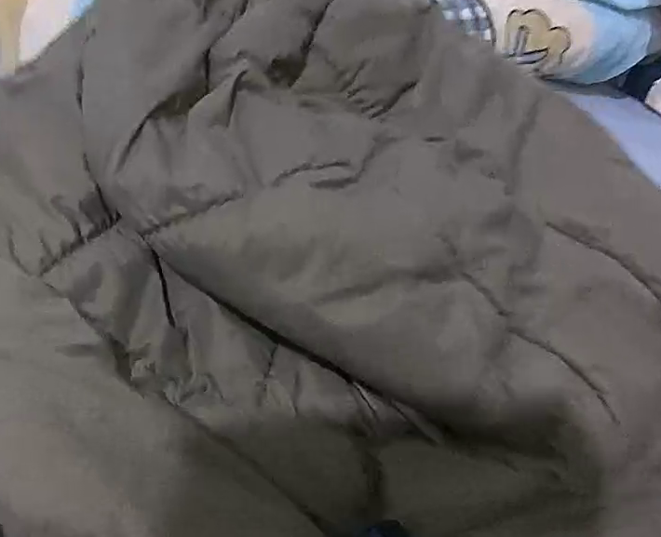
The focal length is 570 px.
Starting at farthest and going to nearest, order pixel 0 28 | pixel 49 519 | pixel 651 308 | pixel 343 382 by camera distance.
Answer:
pixel 0 28 → pixel 651 308 → pixel 343 382 → pixel 49 519

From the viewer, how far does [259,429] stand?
113 millimetres

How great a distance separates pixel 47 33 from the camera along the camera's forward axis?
0.375 m

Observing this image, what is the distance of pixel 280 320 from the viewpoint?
116 millimetres

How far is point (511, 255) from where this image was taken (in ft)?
0.464

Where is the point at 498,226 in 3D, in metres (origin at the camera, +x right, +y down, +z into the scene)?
(0.043, -0.012, 0.143)

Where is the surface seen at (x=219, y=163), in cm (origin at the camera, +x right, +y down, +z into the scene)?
(-2.4, -2.4, 12.5)

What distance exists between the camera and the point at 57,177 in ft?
0.453

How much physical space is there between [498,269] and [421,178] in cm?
2.8

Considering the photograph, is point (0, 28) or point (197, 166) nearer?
point (197, 166)

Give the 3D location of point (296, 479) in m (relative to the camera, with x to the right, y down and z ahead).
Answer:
(-0.006, 0.042, 0.111)

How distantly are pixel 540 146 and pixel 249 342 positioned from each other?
0.109 m

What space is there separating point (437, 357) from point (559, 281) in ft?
0.155

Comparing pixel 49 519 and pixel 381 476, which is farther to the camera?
pixel 381 476

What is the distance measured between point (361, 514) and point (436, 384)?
0.105ft

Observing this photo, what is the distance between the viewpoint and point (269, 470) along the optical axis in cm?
11.0

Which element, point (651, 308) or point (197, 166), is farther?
point (651, 308)

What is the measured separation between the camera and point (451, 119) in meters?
0.163

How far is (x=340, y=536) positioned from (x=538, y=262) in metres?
0.085

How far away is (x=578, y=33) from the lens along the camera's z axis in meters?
0.517

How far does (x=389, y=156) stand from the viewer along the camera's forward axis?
137mm

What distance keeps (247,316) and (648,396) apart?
0.360ft

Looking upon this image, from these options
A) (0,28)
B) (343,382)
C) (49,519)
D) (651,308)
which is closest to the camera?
(49,519)
